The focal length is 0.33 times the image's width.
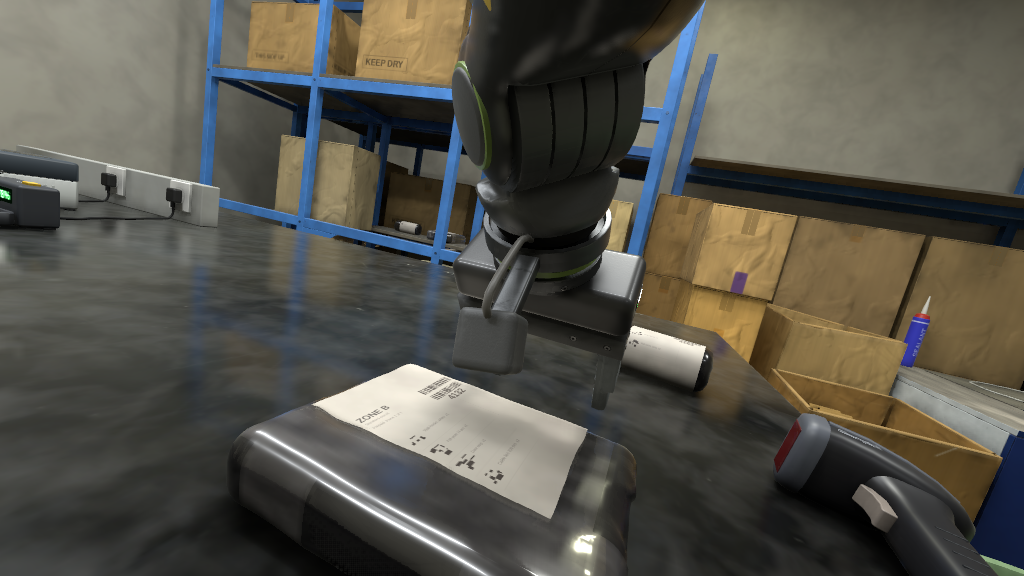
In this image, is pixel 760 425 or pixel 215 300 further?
pixel 215 300

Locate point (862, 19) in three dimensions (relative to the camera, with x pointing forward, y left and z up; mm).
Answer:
(2277, -2143, 1641)

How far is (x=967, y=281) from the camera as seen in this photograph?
6.034 ft

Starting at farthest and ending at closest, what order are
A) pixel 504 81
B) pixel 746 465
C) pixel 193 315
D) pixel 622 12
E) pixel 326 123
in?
pixel 326 123 → pixel 193 315 → pixel 746 465 → pixel 504 81 → pixel 622 12

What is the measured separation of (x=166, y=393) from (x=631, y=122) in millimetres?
367

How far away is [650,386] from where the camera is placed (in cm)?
50.5

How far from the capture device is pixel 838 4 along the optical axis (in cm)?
230.6

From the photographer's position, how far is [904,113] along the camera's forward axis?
7.404 ft

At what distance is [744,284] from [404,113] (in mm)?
1925

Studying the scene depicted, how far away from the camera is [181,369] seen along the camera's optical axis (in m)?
0.318

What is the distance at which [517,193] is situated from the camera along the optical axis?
16.7cm

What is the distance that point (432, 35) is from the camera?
5.350 feet

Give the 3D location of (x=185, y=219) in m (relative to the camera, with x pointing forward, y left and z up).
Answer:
(1.102, 0.965, 0.203)

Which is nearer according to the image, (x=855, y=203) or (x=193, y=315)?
(x=193, y=315)

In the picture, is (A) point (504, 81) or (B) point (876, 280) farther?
(B) point (876, 280)

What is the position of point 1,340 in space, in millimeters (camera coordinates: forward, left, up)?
(308, 422, -43)

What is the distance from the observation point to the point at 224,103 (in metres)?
2.355

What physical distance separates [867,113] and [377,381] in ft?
10.778

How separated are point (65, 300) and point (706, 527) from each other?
2.161ft

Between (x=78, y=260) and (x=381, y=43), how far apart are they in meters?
1.576

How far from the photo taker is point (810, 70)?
2379 millimetres

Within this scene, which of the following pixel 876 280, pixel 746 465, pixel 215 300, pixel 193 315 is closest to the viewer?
pixel 746 465

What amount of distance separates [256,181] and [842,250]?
369.1 centimetres
